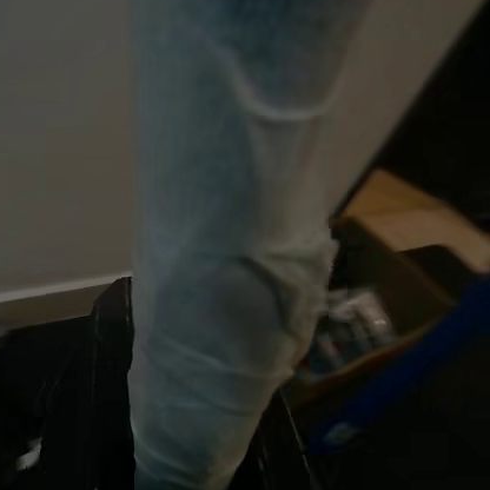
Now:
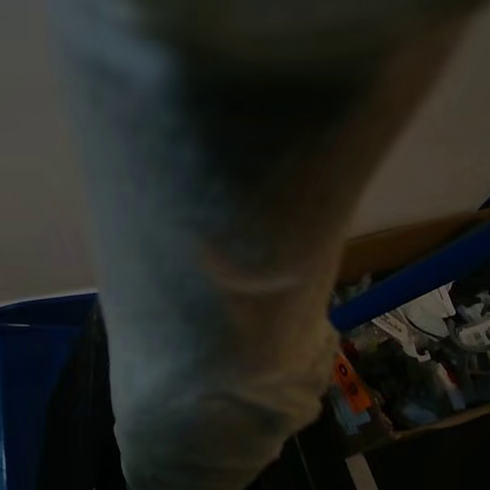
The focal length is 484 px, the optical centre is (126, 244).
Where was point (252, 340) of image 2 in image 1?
on the gripper
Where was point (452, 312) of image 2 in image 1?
[326, 295]
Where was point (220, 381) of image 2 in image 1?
on the gripper
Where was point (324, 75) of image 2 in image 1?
out of view
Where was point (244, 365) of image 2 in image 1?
on the gripper
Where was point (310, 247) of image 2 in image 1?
on the gripper
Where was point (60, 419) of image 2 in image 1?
on the gripper
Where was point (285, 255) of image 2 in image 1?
on the gripper
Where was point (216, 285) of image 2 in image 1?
on the gripper
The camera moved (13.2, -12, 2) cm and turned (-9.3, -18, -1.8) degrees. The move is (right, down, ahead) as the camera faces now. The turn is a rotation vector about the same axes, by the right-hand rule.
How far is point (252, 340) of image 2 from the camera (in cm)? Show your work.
In image 1: it moves with the camera, so can't triangulate
Depth by eye ≈ 5.4 cm
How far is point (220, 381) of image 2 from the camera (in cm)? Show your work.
In image 1: it moves with the camera, so can't triangulate
Depth by eye ≈ 5.4 cm
